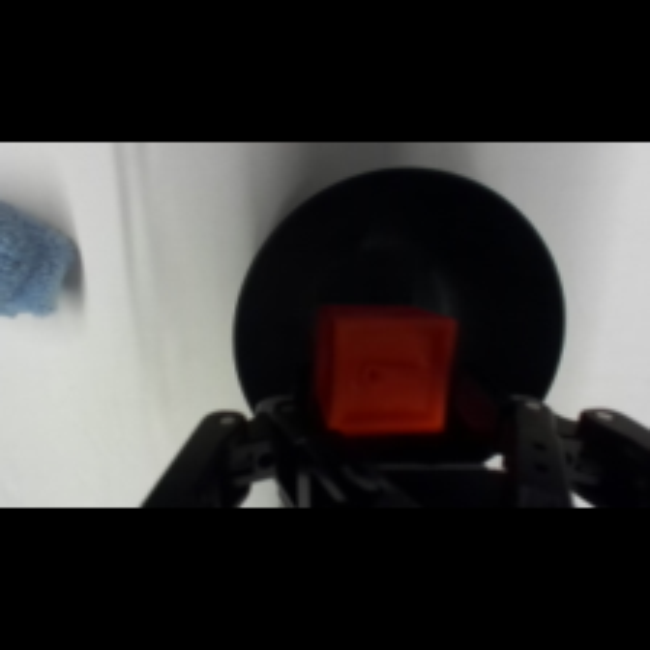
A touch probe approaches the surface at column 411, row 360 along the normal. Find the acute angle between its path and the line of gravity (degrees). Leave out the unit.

12

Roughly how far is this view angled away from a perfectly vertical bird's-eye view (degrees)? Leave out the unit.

12

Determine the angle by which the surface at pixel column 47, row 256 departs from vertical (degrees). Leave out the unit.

22

